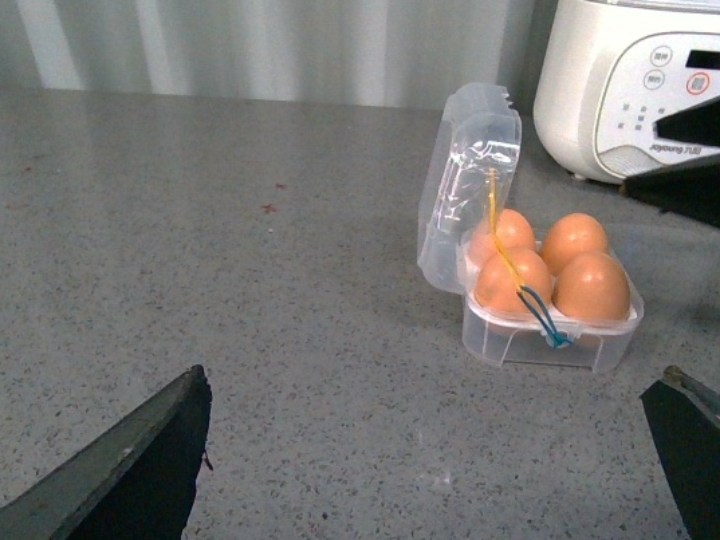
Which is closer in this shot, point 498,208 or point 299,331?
point 498,208

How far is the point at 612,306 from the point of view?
0.286 metres

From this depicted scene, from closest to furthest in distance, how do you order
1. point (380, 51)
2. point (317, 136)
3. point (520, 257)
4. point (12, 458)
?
point (12, 458), point (520, 257), point (317, 136), point (380, 51)

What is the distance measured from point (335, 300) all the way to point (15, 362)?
0.606 ft

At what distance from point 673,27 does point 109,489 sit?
52.3cm

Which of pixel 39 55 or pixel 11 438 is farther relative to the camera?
pixel 39 55

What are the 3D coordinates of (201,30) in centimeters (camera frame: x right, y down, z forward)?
(-21.1, -32.1, 72.1)

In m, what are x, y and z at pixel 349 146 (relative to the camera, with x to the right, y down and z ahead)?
(-0.012, -0.140, 0.611)

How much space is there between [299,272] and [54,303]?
0.157 m

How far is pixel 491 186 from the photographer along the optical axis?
10.12 inches

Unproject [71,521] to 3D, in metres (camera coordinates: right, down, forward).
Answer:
(-0.034, 0.030, 0.064)

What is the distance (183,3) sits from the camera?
2.309ft

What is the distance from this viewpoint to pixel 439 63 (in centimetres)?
72.0

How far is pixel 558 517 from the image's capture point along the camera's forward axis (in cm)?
22.5

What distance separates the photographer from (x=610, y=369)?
0.994 feet

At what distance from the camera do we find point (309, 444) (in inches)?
10.06

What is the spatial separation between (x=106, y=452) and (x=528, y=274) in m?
0.248

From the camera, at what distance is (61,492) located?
68mm

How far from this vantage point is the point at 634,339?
32.8 centimetres

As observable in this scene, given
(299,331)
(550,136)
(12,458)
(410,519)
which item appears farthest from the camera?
(550,136)

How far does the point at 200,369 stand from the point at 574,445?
0.708 ft

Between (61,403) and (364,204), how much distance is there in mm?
287

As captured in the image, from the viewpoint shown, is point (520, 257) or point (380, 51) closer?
point (520, 257)
